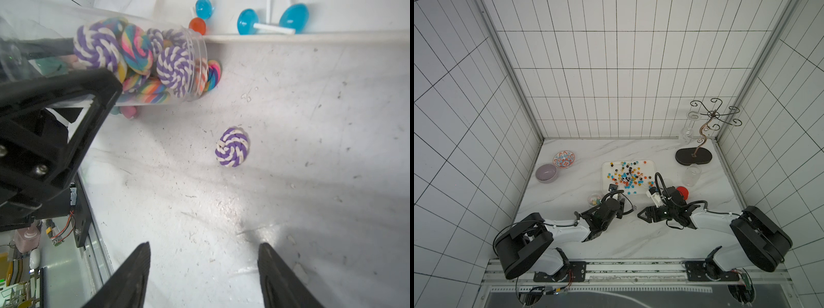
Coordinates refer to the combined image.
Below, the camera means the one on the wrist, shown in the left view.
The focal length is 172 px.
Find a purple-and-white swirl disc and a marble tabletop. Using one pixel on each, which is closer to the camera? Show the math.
Purple-and-white swirl disc: pixel (233, 146), depth ≈ 12.2 cm
Marble tabletop: pixel (337, 186), depth ≈ 8.4 cm
Comparison: 8.4 < 12.2
Closer to the camera: marble tabletop
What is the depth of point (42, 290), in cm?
51.8
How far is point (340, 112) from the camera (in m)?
0.085
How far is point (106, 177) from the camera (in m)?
0.284
